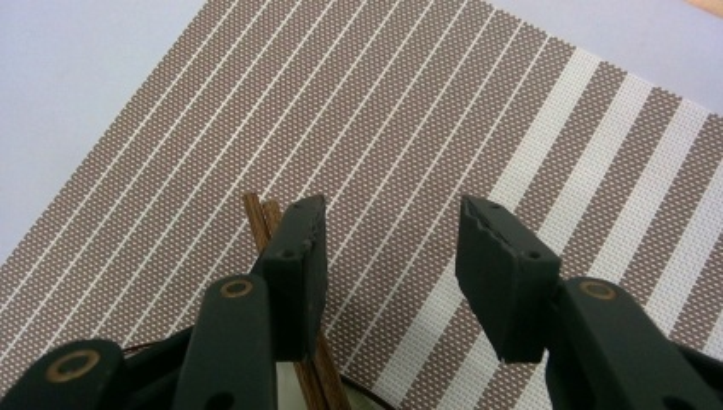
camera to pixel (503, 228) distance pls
8 cm

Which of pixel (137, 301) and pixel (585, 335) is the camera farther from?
pixel (137, 301)

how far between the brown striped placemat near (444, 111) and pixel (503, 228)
8 cm

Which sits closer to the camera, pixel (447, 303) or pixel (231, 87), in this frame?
pixel (447, 303)

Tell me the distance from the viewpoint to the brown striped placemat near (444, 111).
15 cm

